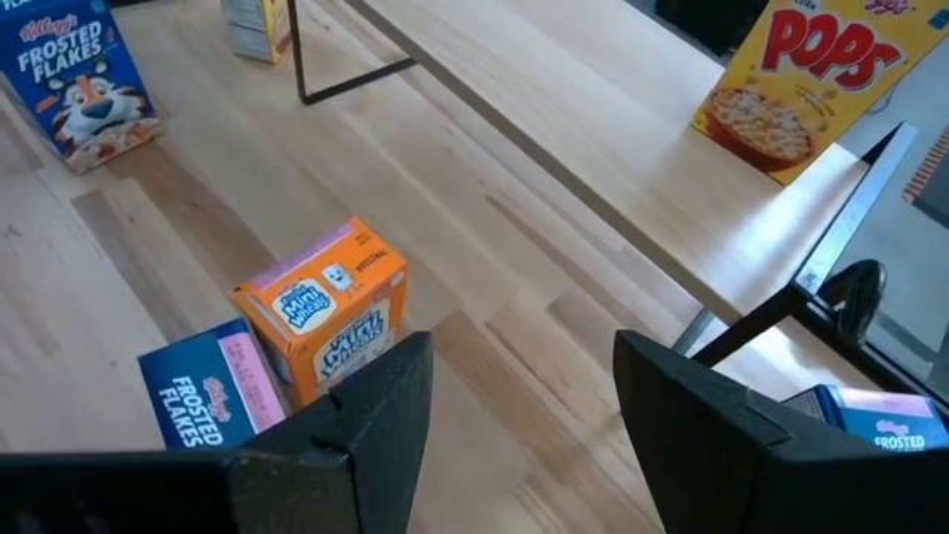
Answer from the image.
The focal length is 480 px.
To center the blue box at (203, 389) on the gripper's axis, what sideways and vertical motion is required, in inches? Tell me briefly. You'd move 4.7 in to the left and 2.1 in down.
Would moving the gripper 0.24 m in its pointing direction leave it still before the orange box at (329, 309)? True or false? False.
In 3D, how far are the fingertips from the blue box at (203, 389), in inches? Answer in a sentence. Distance from the claw tips to the blue box at (203, 389) is estimated at 5.7 in.
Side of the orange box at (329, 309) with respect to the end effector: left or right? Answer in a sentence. Relative to the gripper, the orange box at (329, 309) is on the left.
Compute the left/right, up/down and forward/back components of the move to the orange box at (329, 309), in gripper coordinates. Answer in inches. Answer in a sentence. Move 3.2 in to the left, 1.5 in down and 4.0 in forward.
